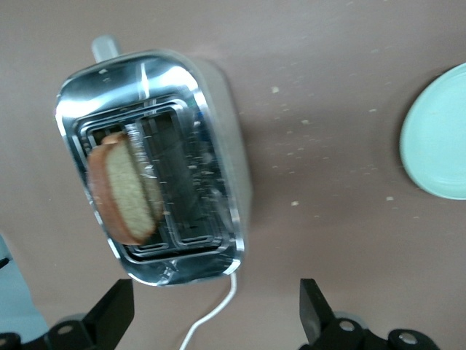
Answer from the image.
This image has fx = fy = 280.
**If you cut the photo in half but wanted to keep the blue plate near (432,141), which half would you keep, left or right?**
right

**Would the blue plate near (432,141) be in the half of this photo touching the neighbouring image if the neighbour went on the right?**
yes

